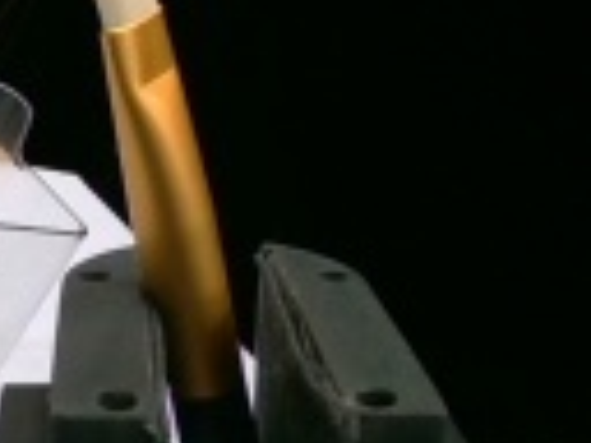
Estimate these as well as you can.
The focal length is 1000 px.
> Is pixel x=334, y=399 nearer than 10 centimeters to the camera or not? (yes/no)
Yes.
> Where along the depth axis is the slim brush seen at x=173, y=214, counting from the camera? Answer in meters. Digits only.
0.095
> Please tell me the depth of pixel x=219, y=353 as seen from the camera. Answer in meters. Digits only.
0.096
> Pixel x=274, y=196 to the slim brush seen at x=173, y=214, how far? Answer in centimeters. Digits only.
109.2
